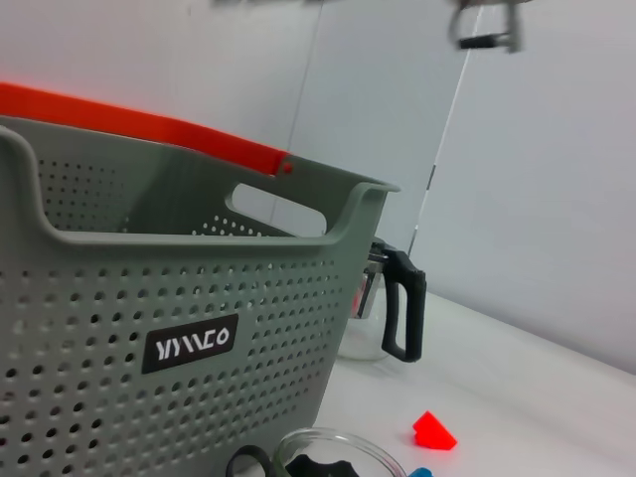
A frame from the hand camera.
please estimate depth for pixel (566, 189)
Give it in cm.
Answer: 90.5 centimeters
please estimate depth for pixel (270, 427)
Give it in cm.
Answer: 38.5 centimeters
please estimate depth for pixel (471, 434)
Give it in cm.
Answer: 53.0 centimeters
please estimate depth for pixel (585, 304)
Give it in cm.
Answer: 90.3 centimeters
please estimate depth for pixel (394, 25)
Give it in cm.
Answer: 78.3 centimeters
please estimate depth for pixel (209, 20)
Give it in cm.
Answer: 55.8 centimeters
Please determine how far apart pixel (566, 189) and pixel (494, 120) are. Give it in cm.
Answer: 15.4 centimeters
